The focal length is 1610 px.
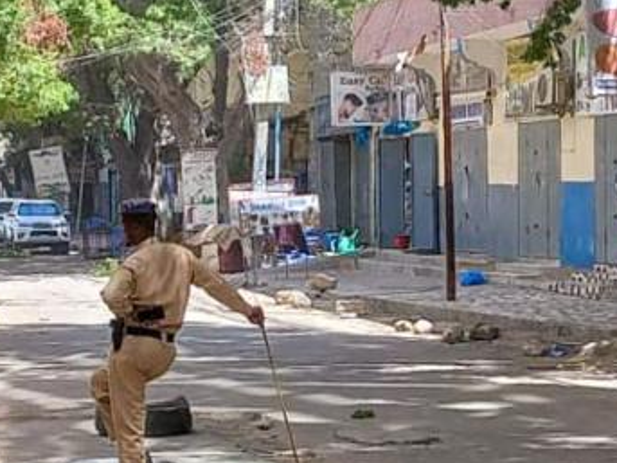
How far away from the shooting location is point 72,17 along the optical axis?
27149mm

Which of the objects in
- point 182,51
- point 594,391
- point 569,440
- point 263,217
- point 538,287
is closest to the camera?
point 569,440

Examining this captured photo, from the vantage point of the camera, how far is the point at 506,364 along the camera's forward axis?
1742cm

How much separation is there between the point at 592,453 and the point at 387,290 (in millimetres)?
17356

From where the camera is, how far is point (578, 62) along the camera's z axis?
1083 inches

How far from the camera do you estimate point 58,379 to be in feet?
53.5

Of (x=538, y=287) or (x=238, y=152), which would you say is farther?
(x=238, y=152)

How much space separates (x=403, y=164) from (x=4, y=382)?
22930 millimetres

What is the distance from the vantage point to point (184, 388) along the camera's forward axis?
15278 millimetres

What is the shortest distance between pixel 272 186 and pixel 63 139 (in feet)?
77.3

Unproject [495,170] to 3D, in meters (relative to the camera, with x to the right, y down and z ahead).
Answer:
(3.74, -1.22, 32.11)

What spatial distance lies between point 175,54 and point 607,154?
1515 centimetres

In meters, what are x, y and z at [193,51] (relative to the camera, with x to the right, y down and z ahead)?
(-2.80, -4.38, 39.55)

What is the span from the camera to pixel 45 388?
15.5 meters

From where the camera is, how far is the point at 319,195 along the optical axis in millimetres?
44063

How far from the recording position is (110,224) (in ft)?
189

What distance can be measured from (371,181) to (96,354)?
2127 centimetres

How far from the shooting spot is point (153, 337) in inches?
335

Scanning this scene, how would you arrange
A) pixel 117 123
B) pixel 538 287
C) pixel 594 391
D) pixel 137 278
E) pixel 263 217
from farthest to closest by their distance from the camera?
pixel 117 123 > pixel 263 217 > pixel 538 287 > pixel 594 391 > pixel 137 278

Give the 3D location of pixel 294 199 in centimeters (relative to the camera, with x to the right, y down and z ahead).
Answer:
(-29, -67, 3326)

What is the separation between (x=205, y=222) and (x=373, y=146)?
4.97 m

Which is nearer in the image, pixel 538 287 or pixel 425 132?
pixel 538 287

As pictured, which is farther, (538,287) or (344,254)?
(344,254)
